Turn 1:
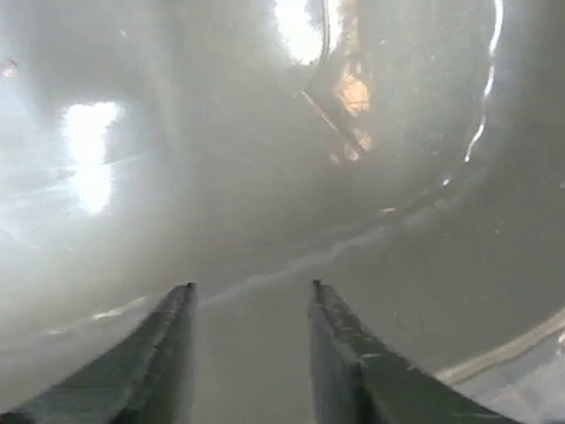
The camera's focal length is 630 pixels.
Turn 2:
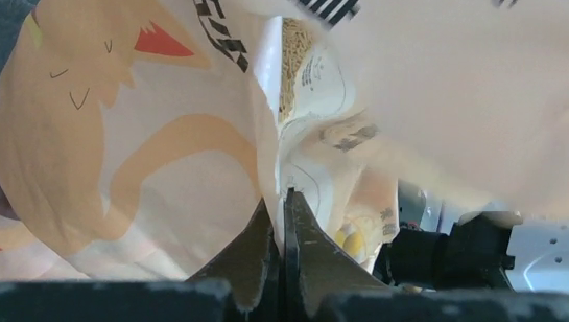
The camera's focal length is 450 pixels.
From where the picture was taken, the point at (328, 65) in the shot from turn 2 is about 121 millimeters away.
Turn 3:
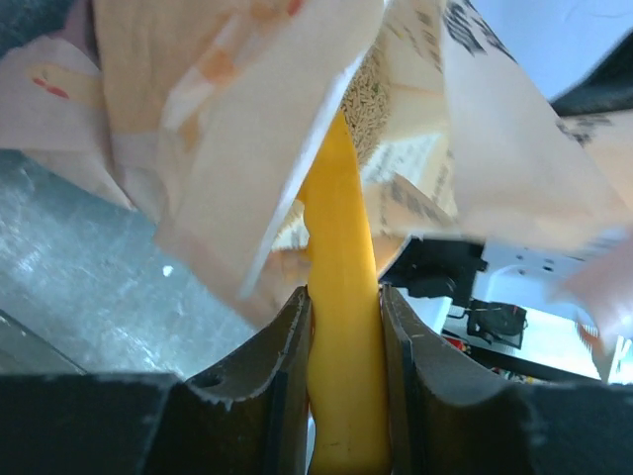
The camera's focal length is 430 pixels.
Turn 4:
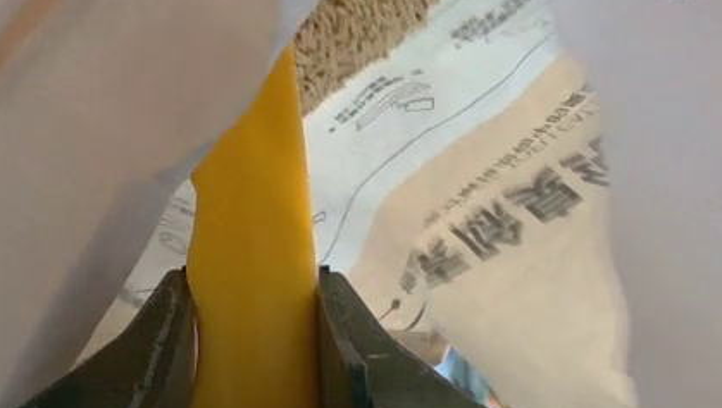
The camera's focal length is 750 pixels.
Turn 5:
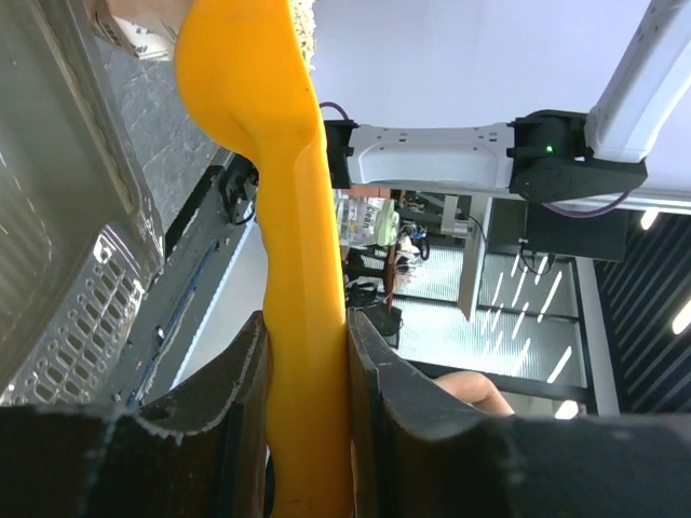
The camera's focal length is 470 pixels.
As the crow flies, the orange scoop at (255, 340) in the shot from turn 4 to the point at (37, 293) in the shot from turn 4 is 37 millimeters.
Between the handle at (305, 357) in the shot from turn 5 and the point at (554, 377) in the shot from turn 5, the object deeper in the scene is the point at (554, 377) in the shot from turn 5.
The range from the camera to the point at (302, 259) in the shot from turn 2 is 88 millimeters.
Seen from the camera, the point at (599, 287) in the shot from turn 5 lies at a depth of 4744 millimeters.
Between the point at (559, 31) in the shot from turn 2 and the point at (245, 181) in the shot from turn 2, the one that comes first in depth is the point at (559, 31) in the shot from turn 2.
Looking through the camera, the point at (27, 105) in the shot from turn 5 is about 246 millimeters away.
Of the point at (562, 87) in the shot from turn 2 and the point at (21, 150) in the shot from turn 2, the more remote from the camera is the point at (21, 150) in the shot from turn 2.
